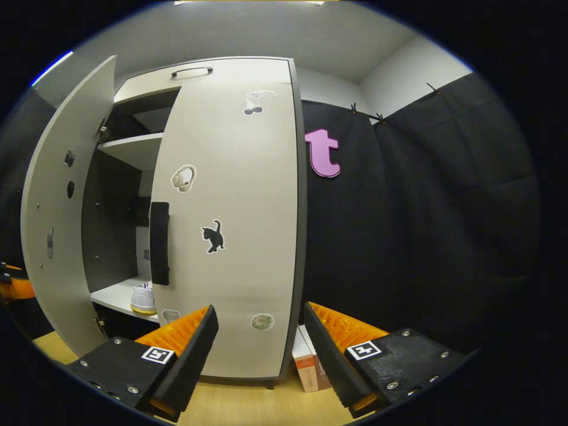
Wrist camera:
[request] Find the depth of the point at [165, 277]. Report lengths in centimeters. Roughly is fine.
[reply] 23
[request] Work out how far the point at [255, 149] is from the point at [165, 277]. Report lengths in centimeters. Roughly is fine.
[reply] 28
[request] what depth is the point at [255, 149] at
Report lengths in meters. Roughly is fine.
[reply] 0.31
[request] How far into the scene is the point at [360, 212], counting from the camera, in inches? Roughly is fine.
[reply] 34
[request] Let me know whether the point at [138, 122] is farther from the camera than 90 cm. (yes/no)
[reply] no
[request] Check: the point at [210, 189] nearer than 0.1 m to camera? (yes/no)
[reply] no
